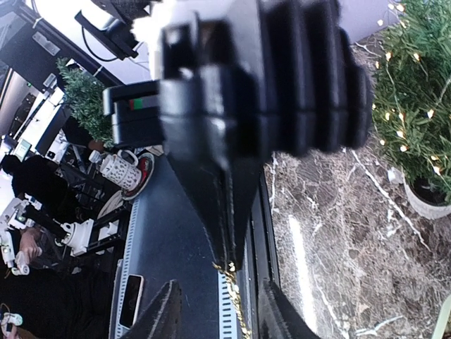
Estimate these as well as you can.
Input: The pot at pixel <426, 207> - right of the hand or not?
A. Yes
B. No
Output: A
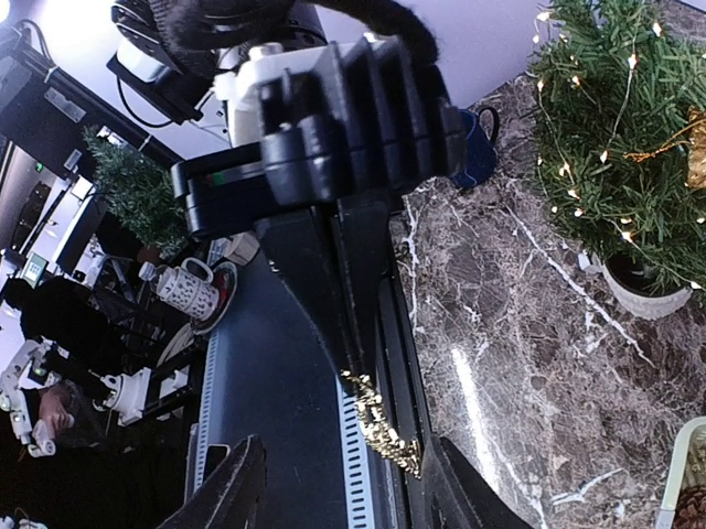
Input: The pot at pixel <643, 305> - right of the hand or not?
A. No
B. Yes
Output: B
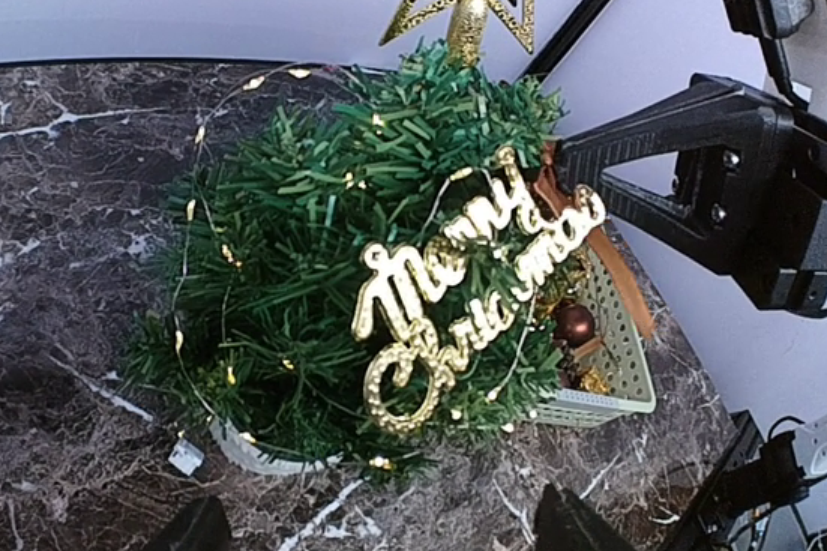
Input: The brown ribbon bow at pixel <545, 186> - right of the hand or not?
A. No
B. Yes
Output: B
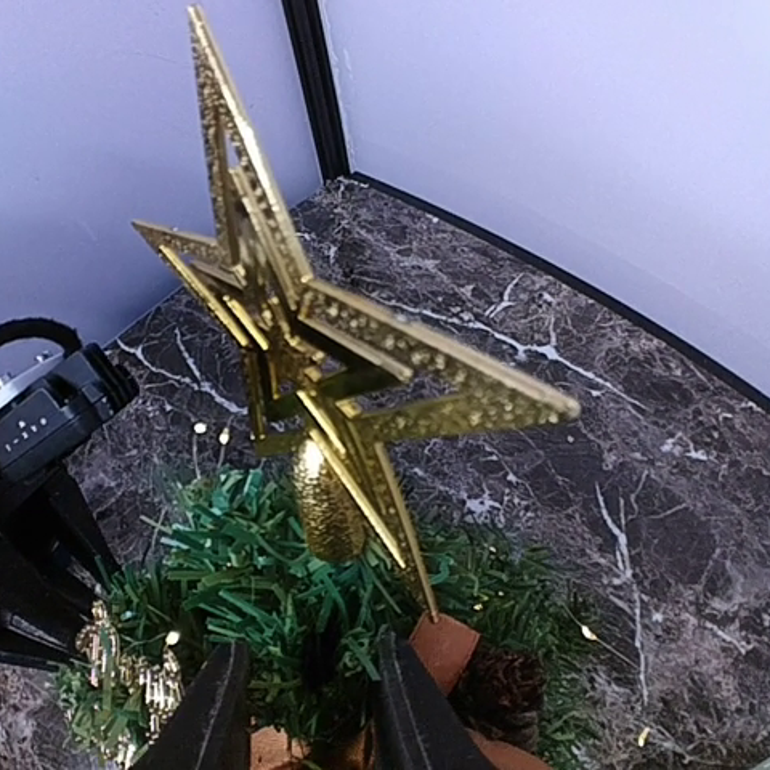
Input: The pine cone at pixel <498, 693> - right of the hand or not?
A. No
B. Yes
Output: B
